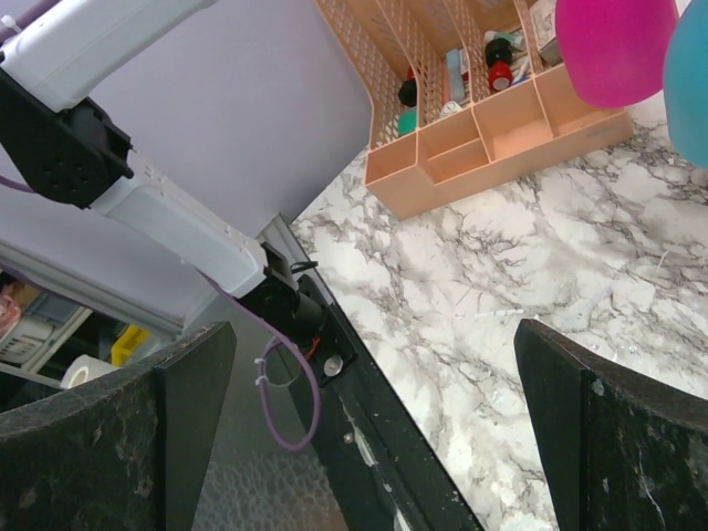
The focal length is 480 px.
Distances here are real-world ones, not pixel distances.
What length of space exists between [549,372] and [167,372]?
0.09 m

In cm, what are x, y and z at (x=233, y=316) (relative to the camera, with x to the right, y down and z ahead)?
(-20.4, 8.9, 84.5)

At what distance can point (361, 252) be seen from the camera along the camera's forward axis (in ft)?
2.38

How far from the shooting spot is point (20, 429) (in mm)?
73

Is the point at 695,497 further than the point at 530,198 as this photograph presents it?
No

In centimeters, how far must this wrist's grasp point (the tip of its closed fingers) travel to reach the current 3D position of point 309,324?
51.8

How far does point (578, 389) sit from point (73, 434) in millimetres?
92

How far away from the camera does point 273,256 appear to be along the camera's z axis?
2.037 feet

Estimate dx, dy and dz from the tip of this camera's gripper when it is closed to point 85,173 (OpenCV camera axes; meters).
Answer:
(-0.239, -0.100, 0.285)

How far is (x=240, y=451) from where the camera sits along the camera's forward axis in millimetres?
674

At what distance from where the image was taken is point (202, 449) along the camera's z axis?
0.13m

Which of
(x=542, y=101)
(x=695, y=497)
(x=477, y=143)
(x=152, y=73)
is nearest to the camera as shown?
(x=695, y=497)

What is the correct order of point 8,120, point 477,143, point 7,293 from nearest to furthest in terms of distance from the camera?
point 8,120, point 477,143, point 7,293

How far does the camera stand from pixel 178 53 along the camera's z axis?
710 mm

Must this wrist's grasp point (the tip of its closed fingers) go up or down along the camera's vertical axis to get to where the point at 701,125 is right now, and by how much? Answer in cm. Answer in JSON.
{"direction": "up", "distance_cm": 10.1}

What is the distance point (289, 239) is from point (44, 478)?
790mm

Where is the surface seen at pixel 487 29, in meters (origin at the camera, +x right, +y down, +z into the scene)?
(0.217, -0.383, 0.760)

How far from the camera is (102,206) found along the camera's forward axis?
467 millimetres

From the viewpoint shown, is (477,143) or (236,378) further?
(236,378)

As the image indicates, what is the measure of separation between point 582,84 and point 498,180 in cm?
25.9

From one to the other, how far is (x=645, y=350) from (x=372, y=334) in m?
0.33

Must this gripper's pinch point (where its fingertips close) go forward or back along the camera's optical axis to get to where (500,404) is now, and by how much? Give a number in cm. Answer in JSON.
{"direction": "forward", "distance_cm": 32.8}

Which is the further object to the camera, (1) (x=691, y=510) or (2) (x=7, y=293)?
(2) (x=7, y=293)

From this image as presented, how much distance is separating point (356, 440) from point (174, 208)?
12.91 inches

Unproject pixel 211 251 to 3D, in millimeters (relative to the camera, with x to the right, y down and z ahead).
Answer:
(-156, -15, 545)

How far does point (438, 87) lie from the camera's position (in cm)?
76.3

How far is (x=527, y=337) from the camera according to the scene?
0.13 m
